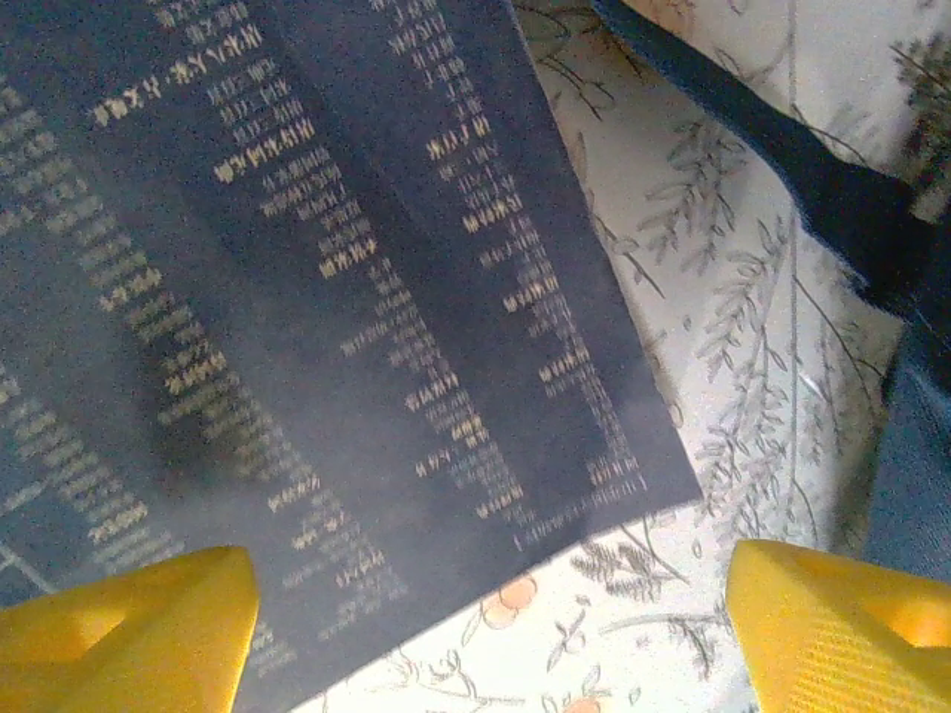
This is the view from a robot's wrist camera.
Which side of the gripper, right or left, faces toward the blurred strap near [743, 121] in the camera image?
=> right
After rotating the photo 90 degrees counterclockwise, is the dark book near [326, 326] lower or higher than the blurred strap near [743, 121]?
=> lower
